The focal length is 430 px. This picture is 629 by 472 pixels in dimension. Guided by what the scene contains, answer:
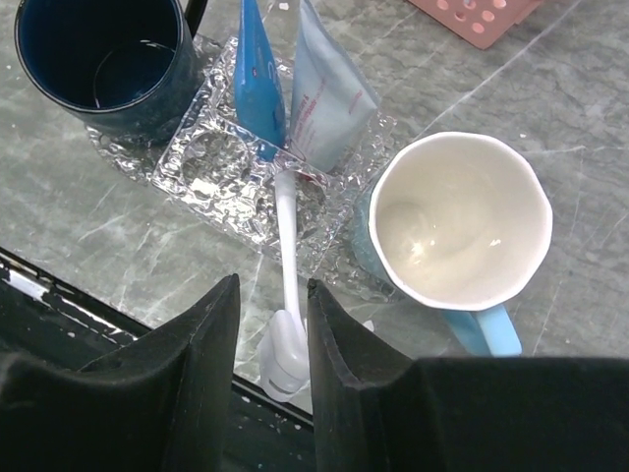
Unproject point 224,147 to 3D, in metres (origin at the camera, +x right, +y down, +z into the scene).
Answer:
(-0.048, -0.047, 0.224)

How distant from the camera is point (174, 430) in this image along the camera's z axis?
67mm

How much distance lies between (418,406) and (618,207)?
1.198ft

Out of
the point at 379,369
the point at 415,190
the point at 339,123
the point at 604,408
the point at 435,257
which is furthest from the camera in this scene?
the point at 435,257

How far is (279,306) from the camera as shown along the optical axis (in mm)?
303

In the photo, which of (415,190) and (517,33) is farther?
(517,33)

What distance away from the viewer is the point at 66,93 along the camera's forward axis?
24.2cm

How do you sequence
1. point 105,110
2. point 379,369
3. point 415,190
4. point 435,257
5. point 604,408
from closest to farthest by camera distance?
point 604,408 < point 379,369 < point 105,110 < point 415,190 < point 435,257

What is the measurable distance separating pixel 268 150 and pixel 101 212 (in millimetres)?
150

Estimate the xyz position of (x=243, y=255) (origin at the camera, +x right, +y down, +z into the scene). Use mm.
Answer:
(-51, 14, 302)

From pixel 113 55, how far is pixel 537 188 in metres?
0.279

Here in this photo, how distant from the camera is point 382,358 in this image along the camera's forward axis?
8.0 centimetres

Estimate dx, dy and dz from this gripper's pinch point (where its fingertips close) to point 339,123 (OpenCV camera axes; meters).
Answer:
(0.026, -0.065, 0.032)

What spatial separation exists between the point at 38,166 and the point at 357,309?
25.2 centimetres

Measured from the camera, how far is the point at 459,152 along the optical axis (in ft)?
0.683

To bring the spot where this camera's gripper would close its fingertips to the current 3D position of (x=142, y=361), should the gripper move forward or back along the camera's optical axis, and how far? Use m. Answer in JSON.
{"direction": "back", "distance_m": 0.074}

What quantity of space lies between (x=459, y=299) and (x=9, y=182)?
31.0 centimetres

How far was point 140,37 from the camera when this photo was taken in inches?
11.32

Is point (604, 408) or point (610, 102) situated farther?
point (610, 102)

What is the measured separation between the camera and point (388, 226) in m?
0.305

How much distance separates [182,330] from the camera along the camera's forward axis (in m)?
0.094

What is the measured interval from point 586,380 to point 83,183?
1.075ft

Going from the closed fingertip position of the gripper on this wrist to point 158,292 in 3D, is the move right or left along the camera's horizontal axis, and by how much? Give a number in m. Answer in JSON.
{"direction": "left", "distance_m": 0.096}

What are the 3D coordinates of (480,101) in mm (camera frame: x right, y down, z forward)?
(122, -100, 323)

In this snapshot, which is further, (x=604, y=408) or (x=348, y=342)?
(x=348, y=342)

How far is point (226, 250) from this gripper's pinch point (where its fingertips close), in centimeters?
16.1

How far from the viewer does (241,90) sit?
0.588ft
